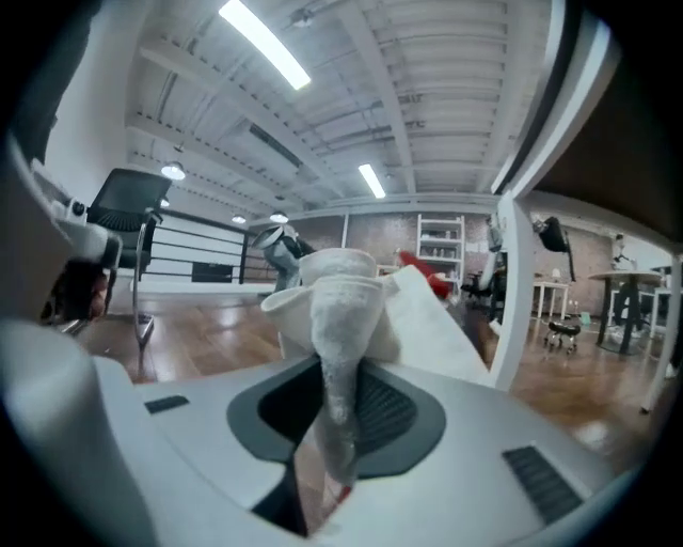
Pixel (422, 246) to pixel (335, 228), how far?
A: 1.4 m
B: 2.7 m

B

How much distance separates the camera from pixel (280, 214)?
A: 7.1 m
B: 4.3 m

B

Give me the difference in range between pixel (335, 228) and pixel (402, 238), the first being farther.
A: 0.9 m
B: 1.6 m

A

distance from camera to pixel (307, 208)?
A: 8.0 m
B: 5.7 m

B

